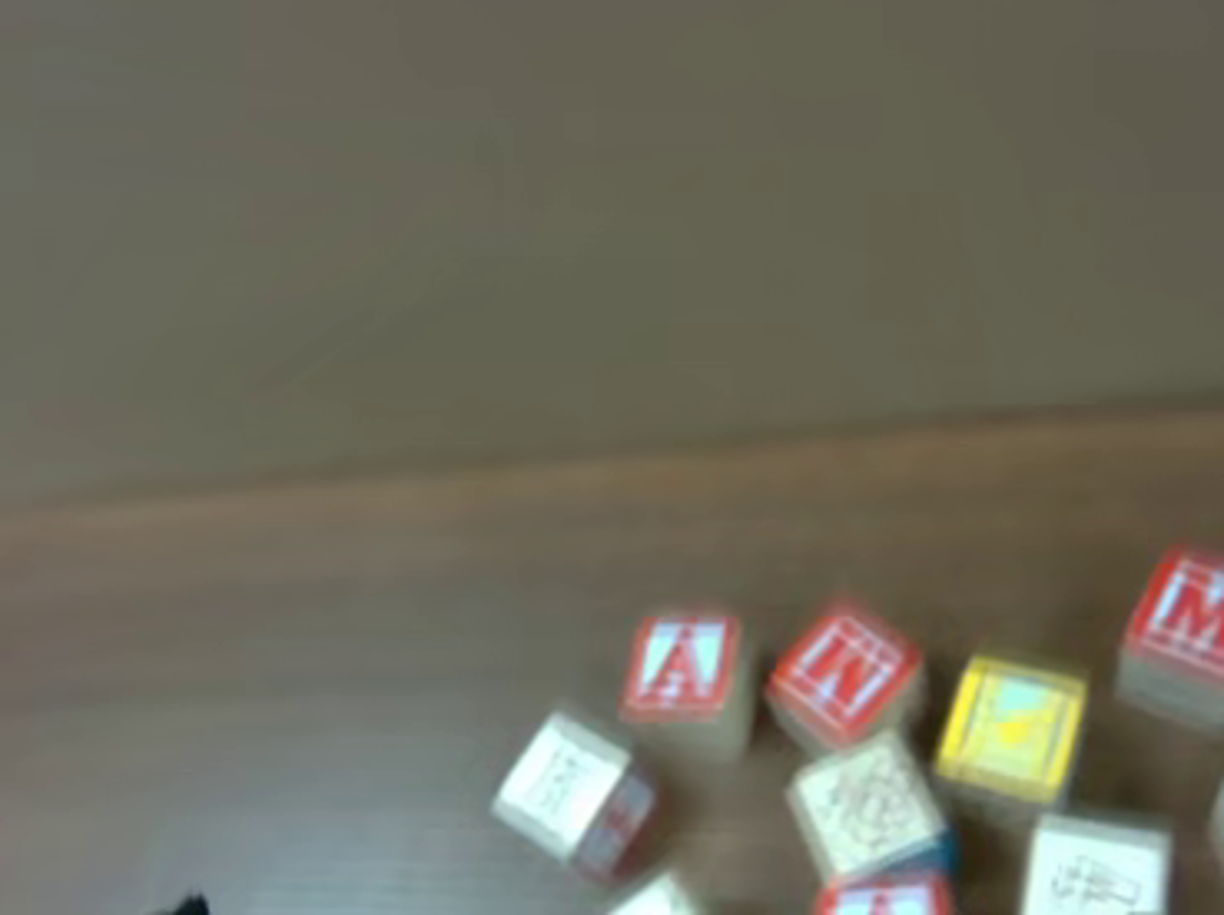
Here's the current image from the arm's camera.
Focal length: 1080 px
width across the red-lettered cube at (x=844, y=691) (cm) = 3.9
breadth of the yellow cube at (x=1013, y=731) (cm) = 3.0
